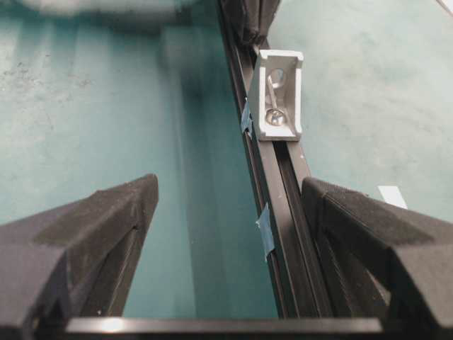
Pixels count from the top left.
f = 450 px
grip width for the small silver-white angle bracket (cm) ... 2.4
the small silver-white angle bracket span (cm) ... 3.8
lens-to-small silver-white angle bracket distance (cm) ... 20.3
